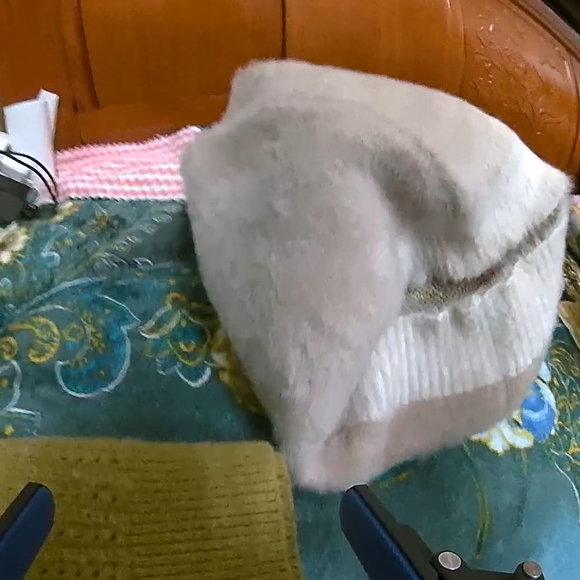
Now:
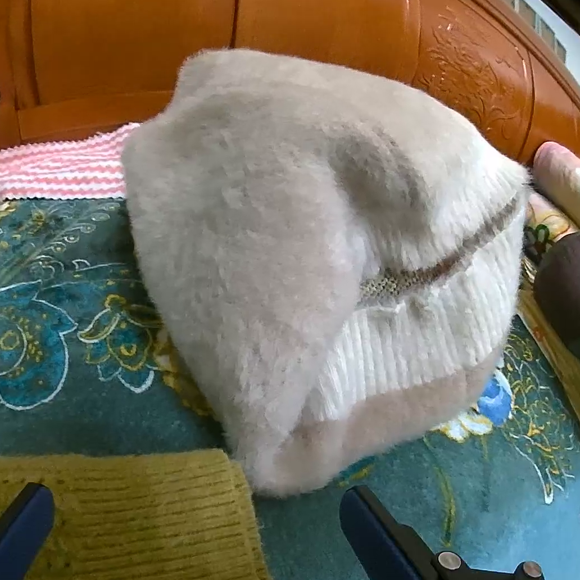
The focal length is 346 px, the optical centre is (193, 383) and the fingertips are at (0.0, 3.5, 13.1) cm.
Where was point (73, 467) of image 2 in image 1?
[128, 450]
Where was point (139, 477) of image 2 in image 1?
[188, 462]
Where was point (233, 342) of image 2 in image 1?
[283, 343]
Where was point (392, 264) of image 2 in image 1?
[439, 273]
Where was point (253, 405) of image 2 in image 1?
[298, 402]
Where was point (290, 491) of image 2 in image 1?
[330, 488]
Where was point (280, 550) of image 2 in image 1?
[316, 544]
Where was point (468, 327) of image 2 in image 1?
[509, 337]
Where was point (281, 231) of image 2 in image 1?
[327, 239]
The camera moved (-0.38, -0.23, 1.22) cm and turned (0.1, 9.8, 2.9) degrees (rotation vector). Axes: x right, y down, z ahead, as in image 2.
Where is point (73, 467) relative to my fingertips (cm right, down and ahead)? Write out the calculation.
In image 1: (128, 450)
Lens distortion: small
With the camera's turn undone = (128, 450) rotated by (-0.1, -9.8, -2.9) degrees = (68, 459)
Disparity in y = 459 - 467 = -8 px, too small to triangulate
Estimated depth ~ 13.7 cm
Right of the camera ~ -5.1 cm
Down from the camera ~ 3.6 cm
From the fingertips = (right, down, depth) - fingertips = (-5.1, 3.6, 13.7) - (0.0, 3.5, 13.1) = (-5.1, 0.1, 0.6) cm
Between the fingers? no
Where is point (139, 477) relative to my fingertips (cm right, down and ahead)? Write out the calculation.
In image 1: (188, 462)
Lens distortion: too large to triangulate
Estimated depth ~ 13.7 cm
Right of the camera ~ -2.2 cm
Down from the camera ~ 3.9 cm
From the fingertips = (right, down, depth) - fingertips = (-2.2, 3.9, 13.7) - (0.0, 3.5, 13.1) = (-2.2, 0.4, 0.6) cm
Between the fingers? maybe
